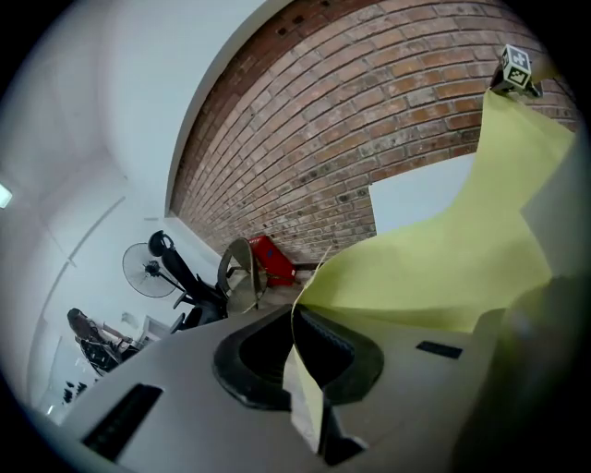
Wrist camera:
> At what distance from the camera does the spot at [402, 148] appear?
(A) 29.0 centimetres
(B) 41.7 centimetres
B
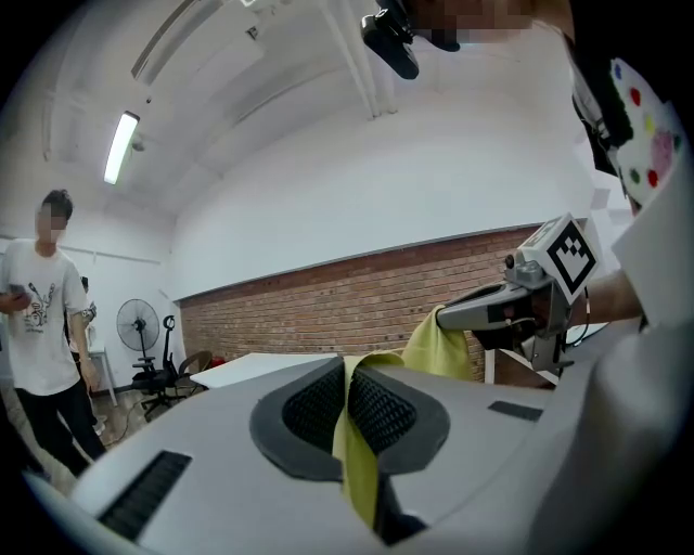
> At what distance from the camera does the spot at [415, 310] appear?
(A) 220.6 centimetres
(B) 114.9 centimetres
B
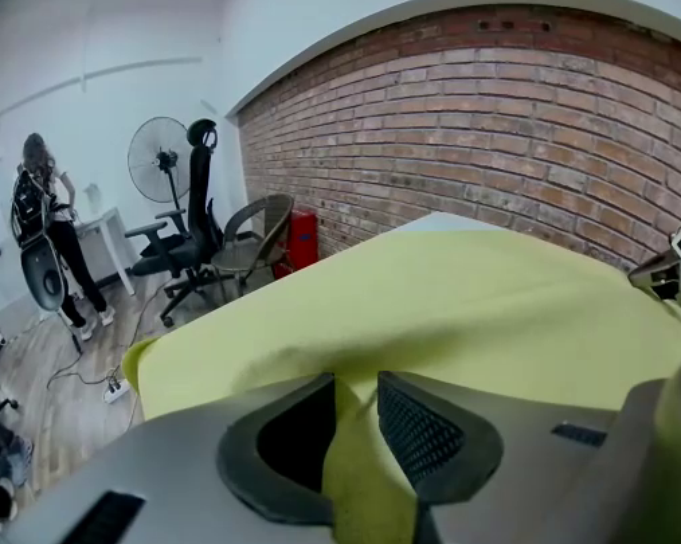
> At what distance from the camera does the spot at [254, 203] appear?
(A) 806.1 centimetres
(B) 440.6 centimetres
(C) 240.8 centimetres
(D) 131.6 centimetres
D
